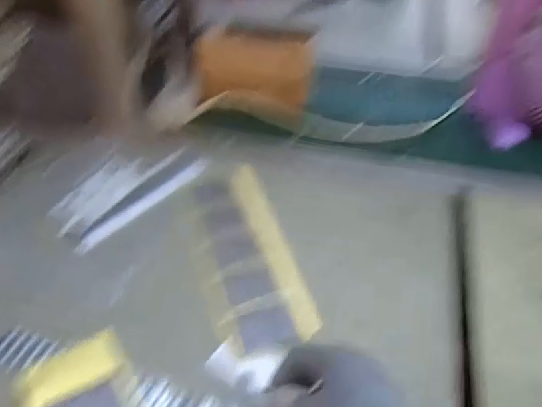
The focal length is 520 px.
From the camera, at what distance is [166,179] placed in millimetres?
725

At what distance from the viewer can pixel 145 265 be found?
603mm

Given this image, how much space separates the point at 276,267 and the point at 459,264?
21.3cm

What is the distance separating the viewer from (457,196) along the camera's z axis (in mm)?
693

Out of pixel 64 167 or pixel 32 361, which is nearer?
pixel 32 361

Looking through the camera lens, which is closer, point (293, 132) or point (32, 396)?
point (32, 396)

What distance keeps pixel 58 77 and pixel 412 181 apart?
1.724 feet

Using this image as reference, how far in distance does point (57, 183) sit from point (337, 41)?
652 mm

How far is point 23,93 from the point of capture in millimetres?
735

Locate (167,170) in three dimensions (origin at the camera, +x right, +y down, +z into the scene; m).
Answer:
(-0.145, -0.046, 0.737)

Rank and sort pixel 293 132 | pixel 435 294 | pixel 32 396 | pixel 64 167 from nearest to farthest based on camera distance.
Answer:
1. pixel 32 396
2. pixel 435 294
3. pixel 64 167
4. pixel 293 132

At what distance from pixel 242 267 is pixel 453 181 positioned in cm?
33.6

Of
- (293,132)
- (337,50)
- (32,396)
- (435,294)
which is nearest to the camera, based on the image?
(32,396)

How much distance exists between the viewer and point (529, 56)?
719 mm

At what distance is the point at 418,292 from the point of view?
545 millimetres

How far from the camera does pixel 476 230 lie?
642 millimetres

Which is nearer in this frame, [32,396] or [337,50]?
[32,396]

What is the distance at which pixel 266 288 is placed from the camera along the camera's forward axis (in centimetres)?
57.2

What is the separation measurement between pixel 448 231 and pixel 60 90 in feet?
1.88

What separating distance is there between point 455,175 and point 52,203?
0.55 meters

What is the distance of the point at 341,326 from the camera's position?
1.755 ft

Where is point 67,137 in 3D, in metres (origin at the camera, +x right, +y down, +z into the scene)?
(-0.299, -0.097, 0.772)

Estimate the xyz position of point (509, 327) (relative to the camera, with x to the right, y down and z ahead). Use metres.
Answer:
(0.256, 0.133, 0.547)
